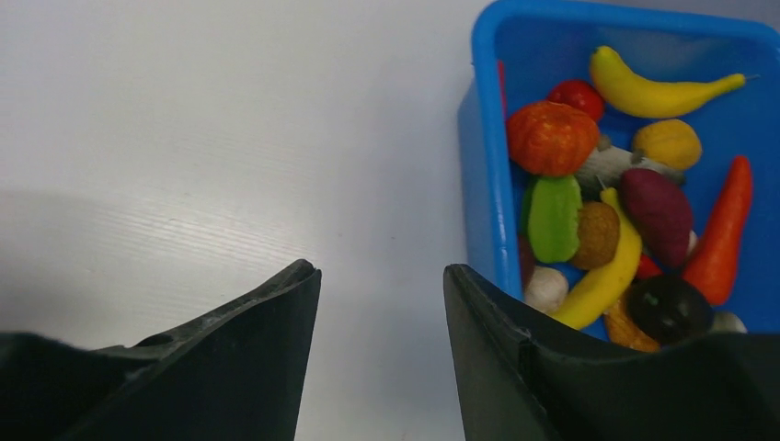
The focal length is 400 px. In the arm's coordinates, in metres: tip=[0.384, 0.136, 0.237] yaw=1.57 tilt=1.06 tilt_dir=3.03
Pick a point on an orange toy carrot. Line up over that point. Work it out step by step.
Orange toy carrot: at (710, 268)
Going straight down, the gripper lands at: (334, 279)
Error right in the picture: about 0.349 m
Error up in the picture: about 0.011 m
Picture right, in the arm's axes = (cos(yaw), sin(yaw)) = (cos(1.57), sin(1.57)) = (0.001, 1.000)
Picture up, in the arm's axes = (-sin(yaw), cos(yaw)) = (-1.000, 0.001)
Move = error right * picture right + error up * picture up = 0.349 * (0.001, 1.000) + 0.011 * (-1.000, 0.001) = (-0.011, 0.349) m
New position = tip + move = (0.384, 0.136) + (-0.011, 0.349) = (0.373, 0.485) m
Length of the move = sqrt((-0.011)^2 + 0.349^2) = 0.349 m
Lined up to begin with (within 0.02 m)? 0.349 >= 0.02, so no
